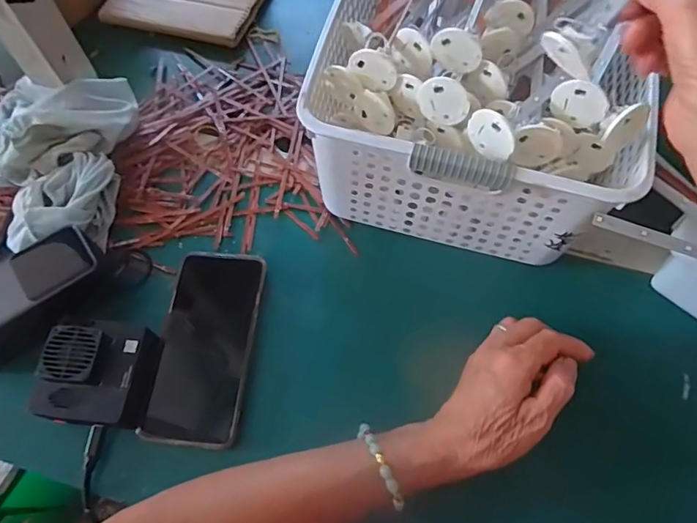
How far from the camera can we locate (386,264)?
45.8 centimetres

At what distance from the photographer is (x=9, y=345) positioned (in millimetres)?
407

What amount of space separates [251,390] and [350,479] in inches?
4.35

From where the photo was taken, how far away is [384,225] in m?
0.454

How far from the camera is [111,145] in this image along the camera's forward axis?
489mm

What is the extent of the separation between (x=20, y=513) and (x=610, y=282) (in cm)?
94.4

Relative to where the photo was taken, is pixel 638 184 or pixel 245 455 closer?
pixel 638 184

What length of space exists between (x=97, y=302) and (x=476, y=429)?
0.322m

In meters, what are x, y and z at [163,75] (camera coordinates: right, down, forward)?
(-0.214, -0.214, 0.573)

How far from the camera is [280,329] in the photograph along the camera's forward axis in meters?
0.425

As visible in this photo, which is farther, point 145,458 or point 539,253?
point 539,253

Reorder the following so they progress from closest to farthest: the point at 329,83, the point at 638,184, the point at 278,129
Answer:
the point at 638,184, the point at 329,83, the point at 278,129

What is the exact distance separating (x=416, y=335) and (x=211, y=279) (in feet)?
1.800

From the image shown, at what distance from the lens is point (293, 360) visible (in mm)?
413

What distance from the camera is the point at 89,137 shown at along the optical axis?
0.473 m

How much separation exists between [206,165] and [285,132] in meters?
0.089

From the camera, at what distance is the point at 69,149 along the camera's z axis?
1.516 ft

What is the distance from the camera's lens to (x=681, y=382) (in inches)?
15.92

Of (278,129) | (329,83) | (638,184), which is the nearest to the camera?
(638,184)

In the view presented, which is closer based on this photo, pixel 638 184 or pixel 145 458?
pixel 638 184

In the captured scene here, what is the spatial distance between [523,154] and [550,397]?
0.172m

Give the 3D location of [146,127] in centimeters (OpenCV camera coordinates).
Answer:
(-20.9, -13.8, 51.1)

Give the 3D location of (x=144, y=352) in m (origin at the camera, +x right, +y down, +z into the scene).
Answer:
(-0.161, 0.072, 0.391)
